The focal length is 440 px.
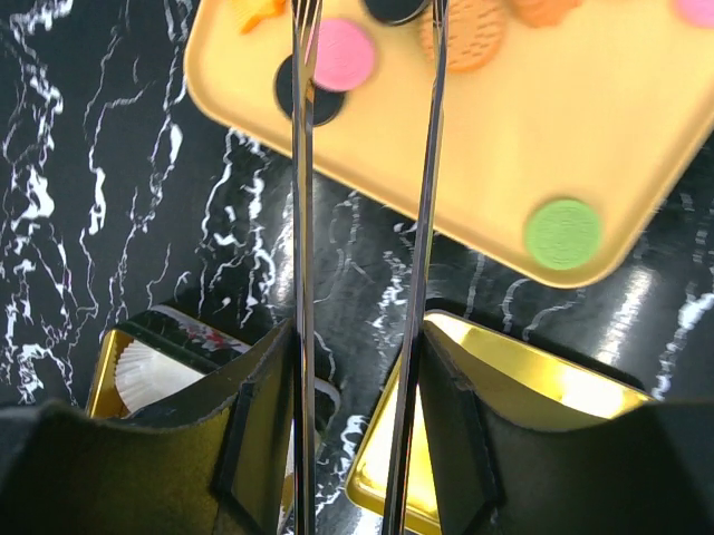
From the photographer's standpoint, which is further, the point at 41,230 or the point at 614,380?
the point at 41,230

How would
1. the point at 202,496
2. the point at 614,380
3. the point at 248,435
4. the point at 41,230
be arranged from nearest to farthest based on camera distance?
the point at 202,496 < the point at 248,435 < the point at 614,380 < the point at 41,230

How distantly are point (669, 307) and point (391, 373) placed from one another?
0.191m

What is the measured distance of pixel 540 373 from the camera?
11.95 inches

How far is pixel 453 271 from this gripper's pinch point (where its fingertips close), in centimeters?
16.4

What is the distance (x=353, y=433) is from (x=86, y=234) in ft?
0.864

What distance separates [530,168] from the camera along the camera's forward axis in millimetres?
272

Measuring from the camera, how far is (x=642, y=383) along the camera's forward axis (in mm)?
294

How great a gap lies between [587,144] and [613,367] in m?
0.150

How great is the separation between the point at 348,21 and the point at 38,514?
28.6cm

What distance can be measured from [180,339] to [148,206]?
0.104 m

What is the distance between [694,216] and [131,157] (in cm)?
38.3

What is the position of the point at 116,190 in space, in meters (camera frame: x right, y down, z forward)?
(-0.187, -0.063, 0.330)

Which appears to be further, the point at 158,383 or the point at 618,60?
the point at 158,383

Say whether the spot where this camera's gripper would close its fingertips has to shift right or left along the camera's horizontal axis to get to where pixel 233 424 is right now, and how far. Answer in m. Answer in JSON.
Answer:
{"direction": "left", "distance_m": 0.020}

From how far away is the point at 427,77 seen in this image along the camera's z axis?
0.271 metres

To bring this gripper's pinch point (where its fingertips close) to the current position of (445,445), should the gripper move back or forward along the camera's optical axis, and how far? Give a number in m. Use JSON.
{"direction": "back", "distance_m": 0.048}

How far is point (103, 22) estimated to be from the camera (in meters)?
0.302

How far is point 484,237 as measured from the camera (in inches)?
11.24

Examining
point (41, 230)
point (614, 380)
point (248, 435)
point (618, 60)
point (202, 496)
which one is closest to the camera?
point (202, 496)

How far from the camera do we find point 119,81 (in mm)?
310

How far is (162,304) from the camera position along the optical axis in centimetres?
34.6

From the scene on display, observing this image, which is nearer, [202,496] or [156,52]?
[202,496]

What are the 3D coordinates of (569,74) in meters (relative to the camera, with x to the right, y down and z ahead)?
(0.123, -0.117, 0.256)

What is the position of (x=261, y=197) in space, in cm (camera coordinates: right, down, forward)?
(-7.1, -5.3, 31.1)

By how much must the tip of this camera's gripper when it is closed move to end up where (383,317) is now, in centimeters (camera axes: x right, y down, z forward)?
(1.7, 1.3, 16.7)

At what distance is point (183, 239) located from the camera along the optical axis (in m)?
0.330
